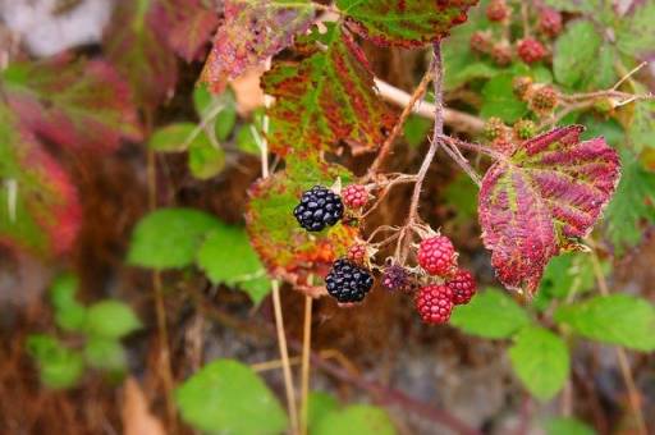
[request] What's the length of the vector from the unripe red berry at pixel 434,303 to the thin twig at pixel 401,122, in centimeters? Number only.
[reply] 7.8
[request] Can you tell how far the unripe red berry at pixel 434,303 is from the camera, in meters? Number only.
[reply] 0.331
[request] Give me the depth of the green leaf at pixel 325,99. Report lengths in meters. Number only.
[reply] 0.385
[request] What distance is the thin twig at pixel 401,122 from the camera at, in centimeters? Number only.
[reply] 38.2
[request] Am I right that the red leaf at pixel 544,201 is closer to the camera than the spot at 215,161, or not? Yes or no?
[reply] yes
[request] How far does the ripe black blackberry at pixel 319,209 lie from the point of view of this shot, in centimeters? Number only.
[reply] 33.5
